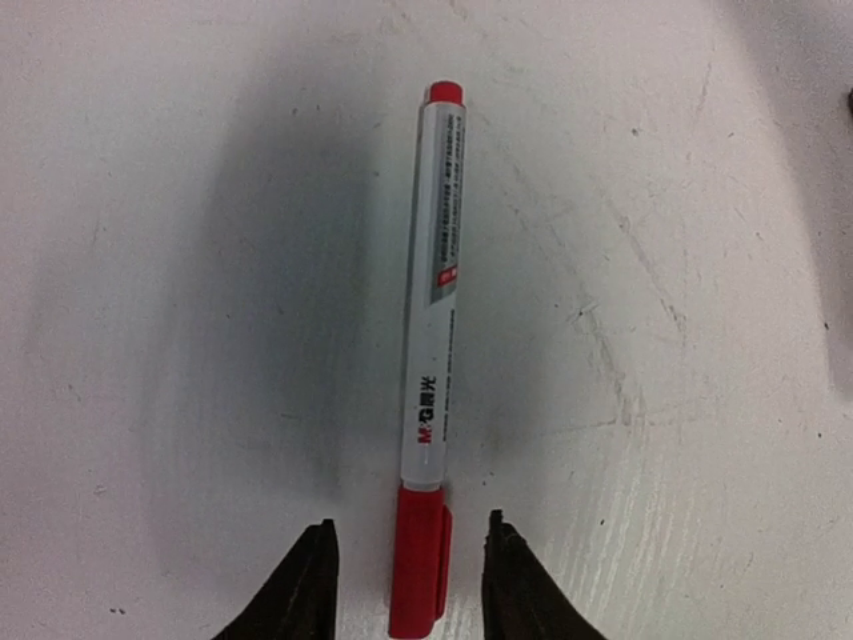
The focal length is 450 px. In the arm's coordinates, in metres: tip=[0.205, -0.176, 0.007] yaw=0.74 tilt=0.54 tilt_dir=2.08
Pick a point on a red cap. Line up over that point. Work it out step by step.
Red cap: at (424, 520)
Where the gripper would land: (409, 520)
Gap right in the image ≈ 0.004 m
Gap up in the image ≈ -0.001 m
Image right, in the arm's axes = (cos(yaw), sin(yaw)) = (cos(0.74), sin(0.74)) = (0.738, 0.674)
Image up, in the arm's axes = (-sin(yaw), cos(yaw)) = (-0.674, 0.738)
Move = gap right × image right + gap up × image up = 0.004 × (0.738, 0.674) + (-0.001) × (-0.674, 0.738) = (0.004, 0.002) m
New position = tip + move = (0.205, -0.176) + (0.004, 0.002) = (0.209, -0.174) m
Length of the move = √(0.004² + 0.002²) = 0.004 m
Already lined up (within 0.02 m)? 0.004 < 0.02, so yes
